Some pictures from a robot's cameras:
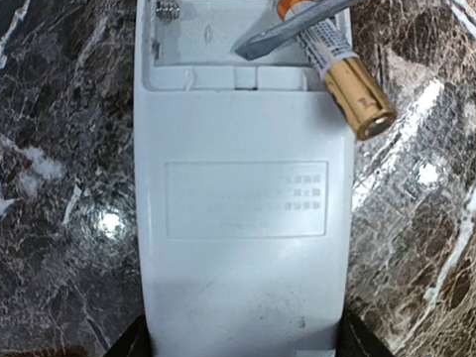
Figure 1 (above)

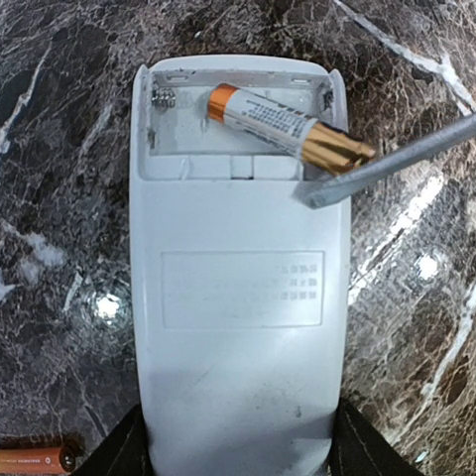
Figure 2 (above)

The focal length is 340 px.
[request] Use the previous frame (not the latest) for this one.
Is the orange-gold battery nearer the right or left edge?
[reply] right
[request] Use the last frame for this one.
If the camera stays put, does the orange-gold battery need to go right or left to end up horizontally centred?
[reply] right
